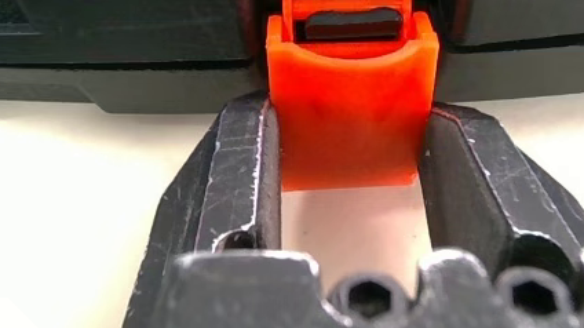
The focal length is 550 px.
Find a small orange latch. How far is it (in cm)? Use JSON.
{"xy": [350, 99], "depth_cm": 8.9}
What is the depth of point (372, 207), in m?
0.11
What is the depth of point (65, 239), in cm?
11.8
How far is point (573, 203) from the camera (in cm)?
6.7
